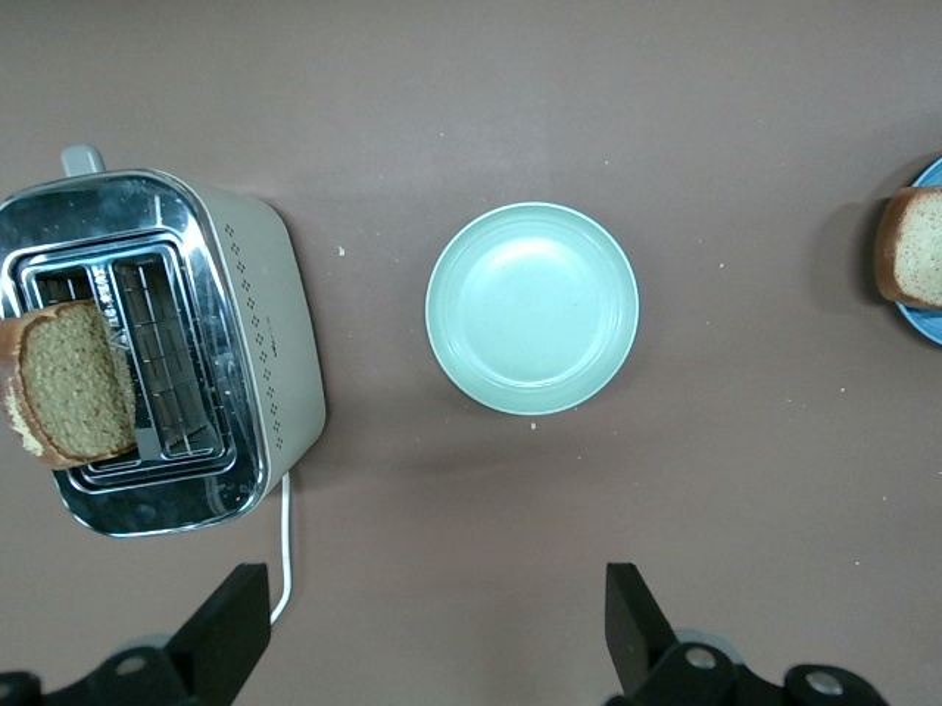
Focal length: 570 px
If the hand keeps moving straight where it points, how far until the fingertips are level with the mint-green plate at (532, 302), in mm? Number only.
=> 390
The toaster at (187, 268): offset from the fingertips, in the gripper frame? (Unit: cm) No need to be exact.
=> 18 left, 10 up, 21 forward
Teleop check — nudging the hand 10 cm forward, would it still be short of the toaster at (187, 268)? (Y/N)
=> Y.
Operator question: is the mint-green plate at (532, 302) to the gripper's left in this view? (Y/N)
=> N.
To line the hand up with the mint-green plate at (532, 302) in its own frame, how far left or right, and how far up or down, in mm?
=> 63 right, 83 up
